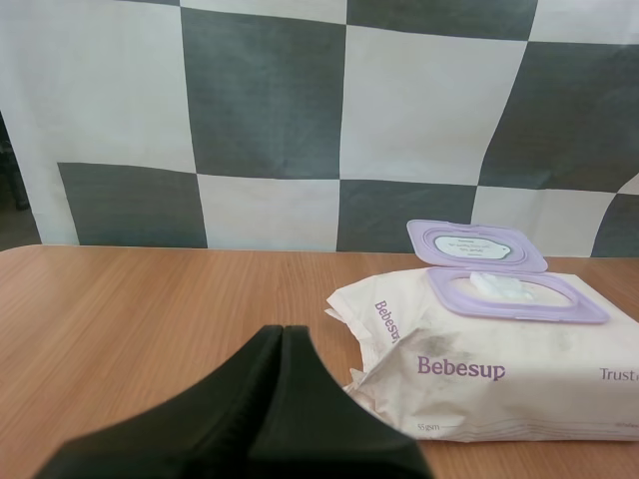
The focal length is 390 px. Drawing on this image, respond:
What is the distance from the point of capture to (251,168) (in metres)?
0.414

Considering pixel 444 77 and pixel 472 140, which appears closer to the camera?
pixel 444 77

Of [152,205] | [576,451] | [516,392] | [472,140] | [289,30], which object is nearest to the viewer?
[516,392]

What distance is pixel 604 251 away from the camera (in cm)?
46.8

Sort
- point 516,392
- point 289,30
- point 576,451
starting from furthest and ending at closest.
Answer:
point 289,30 > point 576,451 > point 516,392

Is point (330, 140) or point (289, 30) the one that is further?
point (330, 140)

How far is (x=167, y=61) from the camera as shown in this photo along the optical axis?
365mm

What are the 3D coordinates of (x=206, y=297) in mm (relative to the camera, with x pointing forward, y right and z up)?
(373, -116, -57)

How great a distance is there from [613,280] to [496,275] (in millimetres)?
236

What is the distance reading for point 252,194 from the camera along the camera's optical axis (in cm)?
42.8

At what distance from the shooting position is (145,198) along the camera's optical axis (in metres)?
0.433

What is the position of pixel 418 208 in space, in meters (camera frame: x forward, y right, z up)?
(0.445, 0.105, 0.035)

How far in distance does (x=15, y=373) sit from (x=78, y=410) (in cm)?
6.8

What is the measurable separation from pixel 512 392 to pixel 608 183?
31.7 centimetres

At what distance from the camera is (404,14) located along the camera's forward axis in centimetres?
33.2

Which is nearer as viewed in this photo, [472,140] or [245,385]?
[245,385]

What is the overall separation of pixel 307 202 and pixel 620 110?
31.8 centimetres

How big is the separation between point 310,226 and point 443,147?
6.63 inches

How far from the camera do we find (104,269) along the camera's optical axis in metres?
0.407

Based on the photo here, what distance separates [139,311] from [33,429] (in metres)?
0.120

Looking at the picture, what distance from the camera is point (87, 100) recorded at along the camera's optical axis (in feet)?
1.256

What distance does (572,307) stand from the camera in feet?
0.835

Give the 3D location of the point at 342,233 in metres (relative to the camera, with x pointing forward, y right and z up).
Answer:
(0.451, 0.019, 0.007)
